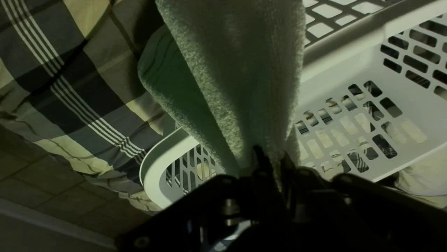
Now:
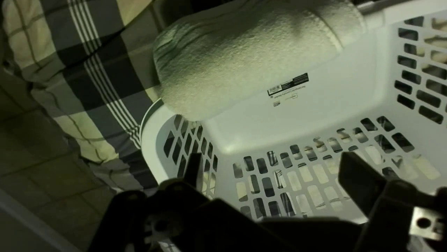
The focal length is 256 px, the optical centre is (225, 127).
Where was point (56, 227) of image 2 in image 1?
[62, 217]
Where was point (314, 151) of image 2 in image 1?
[305, 123]
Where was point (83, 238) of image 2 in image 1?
[92, 221]
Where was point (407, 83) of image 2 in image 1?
[394, 48]
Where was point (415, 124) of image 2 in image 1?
[403, 89]
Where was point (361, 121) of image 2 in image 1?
[349, 87]
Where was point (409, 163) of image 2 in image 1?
[398, 129]
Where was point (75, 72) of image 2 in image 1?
[44, 100]
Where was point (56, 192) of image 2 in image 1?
[53, 187]
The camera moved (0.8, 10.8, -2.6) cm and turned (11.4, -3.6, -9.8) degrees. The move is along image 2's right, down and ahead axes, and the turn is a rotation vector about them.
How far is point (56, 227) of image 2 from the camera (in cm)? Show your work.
In image 1: (62, 217)
Lens distortion: small
Corrected for the turn = (62, 217) rotated by (-11.4, 3.6, 9.8) degrees = (54, 244)
Disparity in y = 244 - 227 = 17 px
Pixels from centre = 244 - 127 = 117 px
Depth = (focal length * move down - pixels from centre * move ahead) / disparity = (256 * 10.8 - 117 * (-2.6)) / 17 = (2764.8 - (-304.2)) / 17 = 3069 / 17 = 180.5 cm
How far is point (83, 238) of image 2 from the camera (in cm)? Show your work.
In image 1: (92, 221)
Lens distortion: small
Corrected for the turn = (92, 221) rotated by (-11.4, 3.6, 9.8) degrees = (82, 254)
Disparity in y = 254 - 238 = 16 px
Pixels from centre = 254 - 127 = 127 px
Depth = (focal length * move down - pixels from centre * move ahead) / disparity = (256 * 10.8 - 127 * (-2.6)) / 16 = (2764.8 - (-330.2)) / 16 = 3095 / 16 = 193.4 cm
